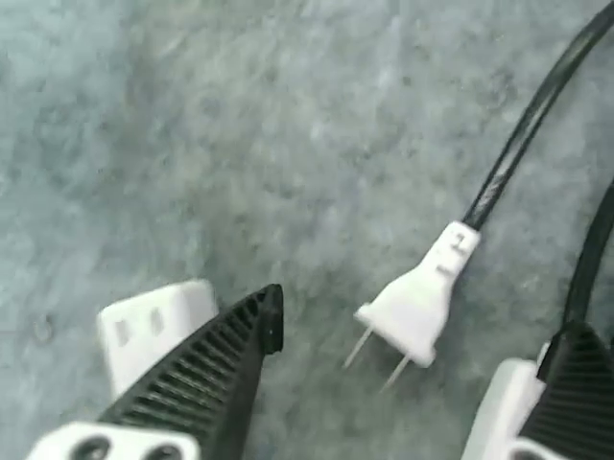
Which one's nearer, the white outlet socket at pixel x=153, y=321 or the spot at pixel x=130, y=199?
The white outlet socket at pixel x=153, y=321
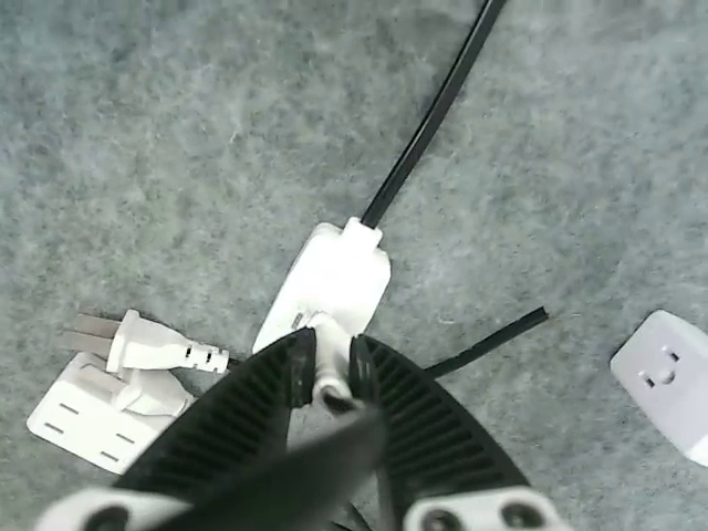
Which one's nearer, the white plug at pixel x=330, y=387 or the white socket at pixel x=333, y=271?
The white plug
